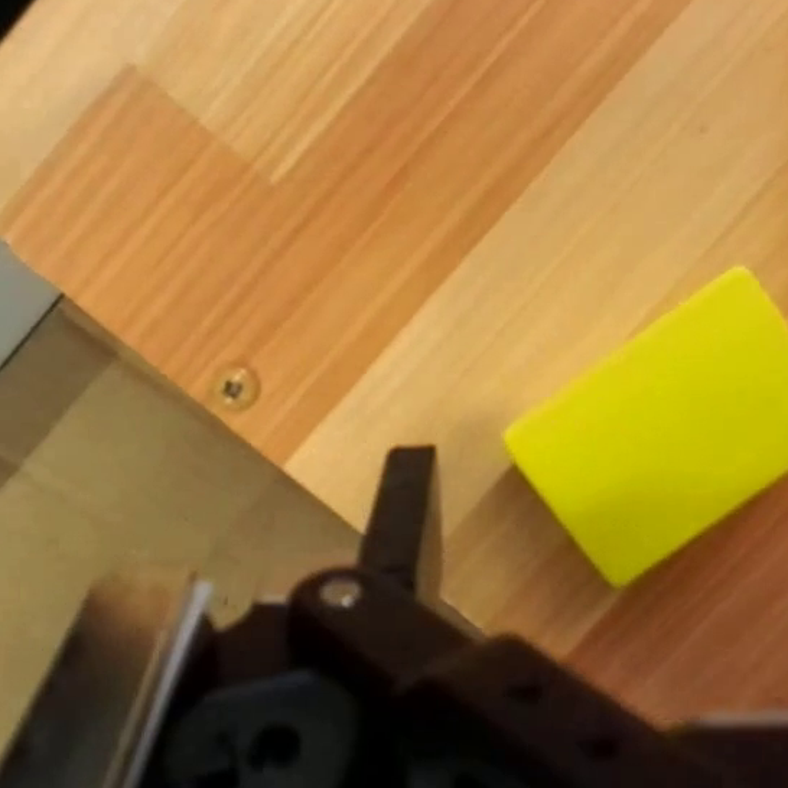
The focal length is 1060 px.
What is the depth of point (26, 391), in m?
0.260
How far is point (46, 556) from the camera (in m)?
0.272
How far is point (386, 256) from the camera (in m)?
0.176
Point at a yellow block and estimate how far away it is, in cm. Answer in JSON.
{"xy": [702, 410], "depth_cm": 15.4}
